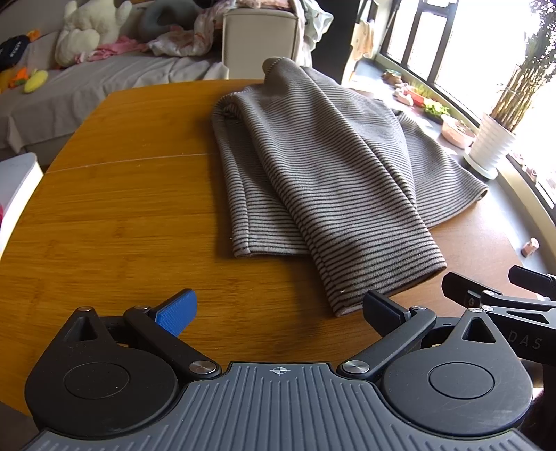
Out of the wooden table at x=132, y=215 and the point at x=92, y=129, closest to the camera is the wooden table at x=132, y=215.
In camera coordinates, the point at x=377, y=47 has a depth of 3020 mm.
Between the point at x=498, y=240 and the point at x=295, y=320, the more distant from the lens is the point at x=498, y=240.
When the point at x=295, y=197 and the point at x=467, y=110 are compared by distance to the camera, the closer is the point at x=295, y=197.
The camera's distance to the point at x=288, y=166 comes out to 217 mm.
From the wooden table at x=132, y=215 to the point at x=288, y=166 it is 141 mm.
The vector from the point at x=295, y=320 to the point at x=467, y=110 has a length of 2651 mm.
